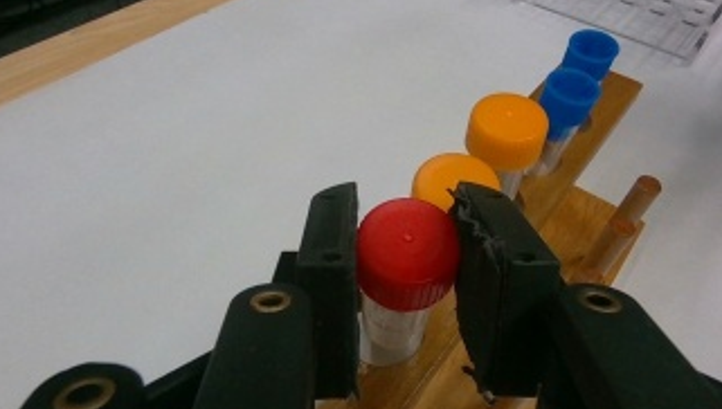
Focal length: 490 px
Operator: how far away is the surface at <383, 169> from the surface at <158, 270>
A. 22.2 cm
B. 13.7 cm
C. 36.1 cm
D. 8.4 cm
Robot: B
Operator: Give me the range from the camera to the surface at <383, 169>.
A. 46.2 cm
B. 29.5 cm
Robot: B
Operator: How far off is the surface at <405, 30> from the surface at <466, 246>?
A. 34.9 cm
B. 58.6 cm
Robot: A
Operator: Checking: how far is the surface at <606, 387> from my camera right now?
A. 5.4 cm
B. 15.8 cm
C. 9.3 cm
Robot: A
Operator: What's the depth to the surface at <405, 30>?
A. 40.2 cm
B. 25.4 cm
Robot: A
